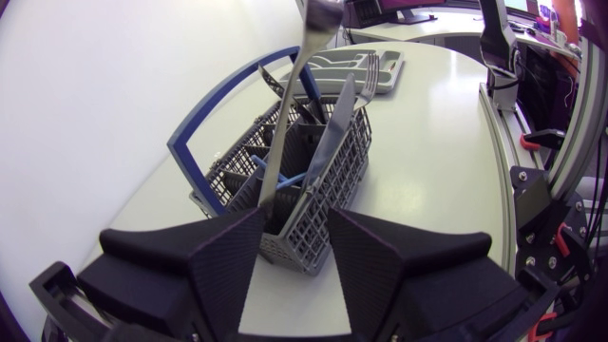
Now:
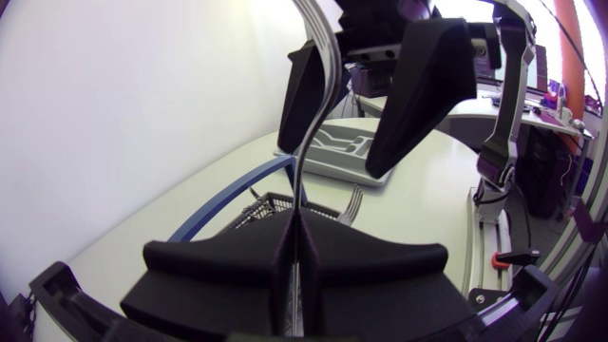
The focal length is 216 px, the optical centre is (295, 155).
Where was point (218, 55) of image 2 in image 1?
[200, 8]
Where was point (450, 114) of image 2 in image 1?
[442, 31]
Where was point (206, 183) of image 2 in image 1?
[211, 130]
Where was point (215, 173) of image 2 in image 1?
[218, 119]
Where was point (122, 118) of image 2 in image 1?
[114, 88]
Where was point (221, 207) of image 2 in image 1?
[232, 86]
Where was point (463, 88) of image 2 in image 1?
moved
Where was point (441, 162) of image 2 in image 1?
[444, 69]
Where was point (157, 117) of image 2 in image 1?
[149, 78]
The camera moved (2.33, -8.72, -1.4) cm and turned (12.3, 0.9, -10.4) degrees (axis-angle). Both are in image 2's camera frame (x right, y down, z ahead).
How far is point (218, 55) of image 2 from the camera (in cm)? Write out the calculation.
Match in image 1: (200, 8)
Lens distortion: too large to triangulate
Depth by eye: about 80.3 cm
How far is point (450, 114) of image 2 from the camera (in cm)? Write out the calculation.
Match in image 1: (442, 31)
Lens distortion: too large to triangulate
Depth by eye: about 91.9 cm
